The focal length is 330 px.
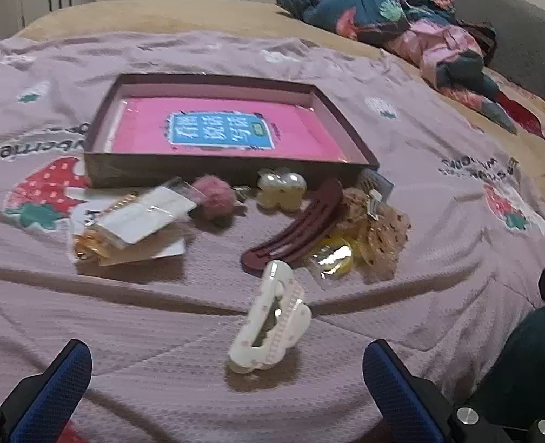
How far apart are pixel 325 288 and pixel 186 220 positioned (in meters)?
0.127

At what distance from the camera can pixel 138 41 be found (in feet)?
2.047

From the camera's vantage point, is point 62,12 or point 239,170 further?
point 62,12

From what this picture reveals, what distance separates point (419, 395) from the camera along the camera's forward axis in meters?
0.078

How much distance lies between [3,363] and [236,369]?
6.13 inches

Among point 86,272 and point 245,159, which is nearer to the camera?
point 86,272

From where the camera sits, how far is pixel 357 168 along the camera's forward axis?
0.341 metres

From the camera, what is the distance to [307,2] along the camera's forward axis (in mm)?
1254

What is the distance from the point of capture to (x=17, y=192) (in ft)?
0.842

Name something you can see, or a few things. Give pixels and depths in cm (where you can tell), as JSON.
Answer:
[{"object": "shallow dark box", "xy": [226, 174]}, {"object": "bed", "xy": [280, 25], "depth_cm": 108.6}, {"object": "dark red comb clip", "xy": [296, 228], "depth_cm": 27.9}, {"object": "dotted tan bow", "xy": [383, 228], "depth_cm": 27.8}, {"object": "pearl clip", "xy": [280, 187], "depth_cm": 29.9}, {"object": "pink book", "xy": [226, 131], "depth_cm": 40.0}]

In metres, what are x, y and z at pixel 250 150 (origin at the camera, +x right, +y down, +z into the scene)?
(-0.024, -0.083, 0.381)

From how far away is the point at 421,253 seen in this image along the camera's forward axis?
30.8 centimetres

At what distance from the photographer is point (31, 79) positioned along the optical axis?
1.423ft

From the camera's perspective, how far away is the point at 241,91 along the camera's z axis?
1.577 feet

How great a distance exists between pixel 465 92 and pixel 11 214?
114.5cm

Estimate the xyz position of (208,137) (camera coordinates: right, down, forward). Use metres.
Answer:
(-0.074, -0.101, 0.383)

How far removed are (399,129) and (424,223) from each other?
22.8 centimetres

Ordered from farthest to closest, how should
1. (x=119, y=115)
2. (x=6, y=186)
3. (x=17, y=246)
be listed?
1. (x=119, y=115)
2. (x=6, y=186)
3. (x=17, y=246)
